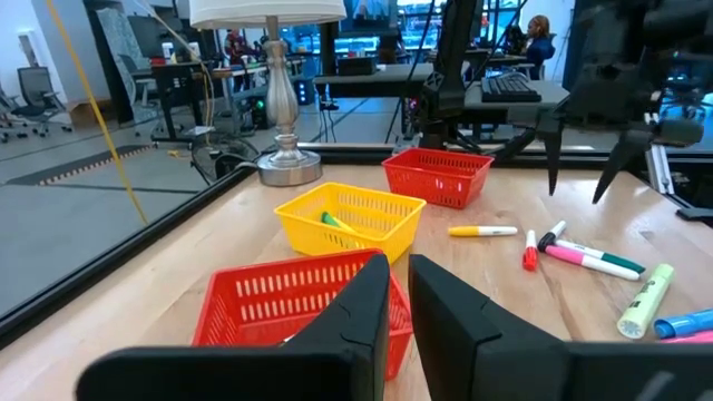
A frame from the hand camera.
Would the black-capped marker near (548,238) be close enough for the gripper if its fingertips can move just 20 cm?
Nope

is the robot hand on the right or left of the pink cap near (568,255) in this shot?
Left

